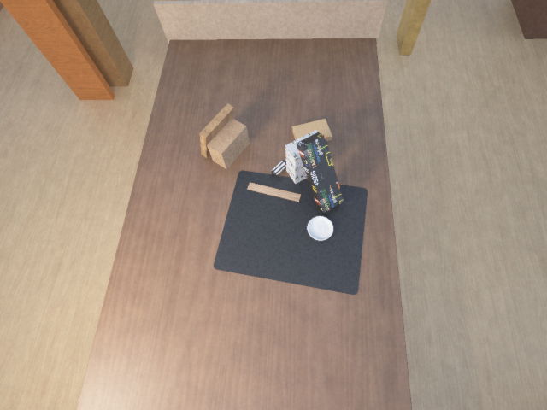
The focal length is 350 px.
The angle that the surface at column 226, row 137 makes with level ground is 0 deg.
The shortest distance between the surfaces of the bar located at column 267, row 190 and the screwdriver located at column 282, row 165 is 0.044 m.
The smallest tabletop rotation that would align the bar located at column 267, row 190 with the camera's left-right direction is 17 deg.
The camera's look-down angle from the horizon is 65 deg.
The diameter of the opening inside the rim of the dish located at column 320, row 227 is 0.077 m.
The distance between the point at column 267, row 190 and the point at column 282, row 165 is 0.103 m.
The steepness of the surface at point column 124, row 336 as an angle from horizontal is 0 deg.
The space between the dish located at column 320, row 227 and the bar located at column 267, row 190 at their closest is 0.079 m.
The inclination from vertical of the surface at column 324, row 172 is 36 deg.
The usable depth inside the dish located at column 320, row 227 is 0.011 m.
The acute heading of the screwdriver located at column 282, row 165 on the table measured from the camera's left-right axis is 46 deg.
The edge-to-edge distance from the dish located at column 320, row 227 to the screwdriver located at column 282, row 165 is 0.199 m.
